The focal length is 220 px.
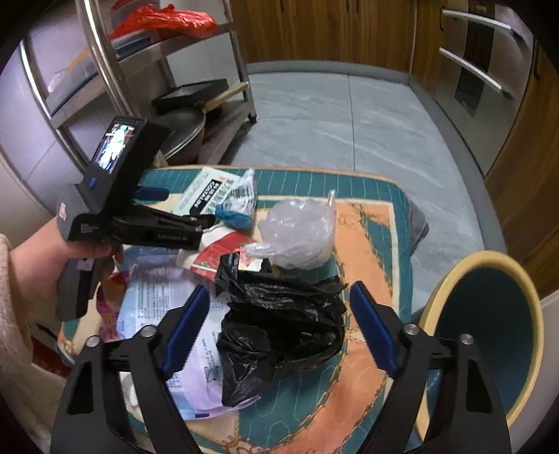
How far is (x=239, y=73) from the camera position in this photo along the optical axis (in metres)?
0.658

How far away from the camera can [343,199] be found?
0.923ft

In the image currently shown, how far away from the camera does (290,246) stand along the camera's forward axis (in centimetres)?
18.7

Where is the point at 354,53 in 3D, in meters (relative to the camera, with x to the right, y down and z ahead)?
(0.486, -1.178, 1.006)

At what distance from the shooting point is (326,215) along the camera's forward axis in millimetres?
200

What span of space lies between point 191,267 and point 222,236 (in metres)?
0.047

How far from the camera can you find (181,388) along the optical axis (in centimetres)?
13.0

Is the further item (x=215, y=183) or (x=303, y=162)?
(x=303, y=162)

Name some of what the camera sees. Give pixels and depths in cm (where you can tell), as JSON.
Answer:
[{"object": "red bag", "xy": [164, 17]}, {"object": "black plastic bag", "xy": [283, 331]}, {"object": "clear plastic bag", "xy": [300, 234]}, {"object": "medicine box", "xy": [209, 192], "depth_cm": 28.8}, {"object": "cloth", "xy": [367, 223], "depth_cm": 25.6}, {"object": "bin", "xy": [489, 335]}]

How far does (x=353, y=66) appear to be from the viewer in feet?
3.577

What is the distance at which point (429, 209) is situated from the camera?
53.0 cm

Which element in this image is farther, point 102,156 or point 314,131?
point 314,131

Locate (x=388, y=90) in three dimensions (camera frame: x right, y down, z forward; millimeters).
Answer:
(665, -868, 999)

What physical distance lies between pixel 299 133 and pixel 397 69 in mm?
1046

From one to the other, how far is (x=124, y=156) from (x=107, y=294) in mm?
165

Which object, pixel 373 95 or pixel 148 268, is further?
pixel 373 95

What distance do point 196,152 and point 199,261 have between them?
44.2 centimetres

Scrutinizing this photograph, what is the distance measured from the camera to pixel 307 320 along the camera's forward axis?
125mm
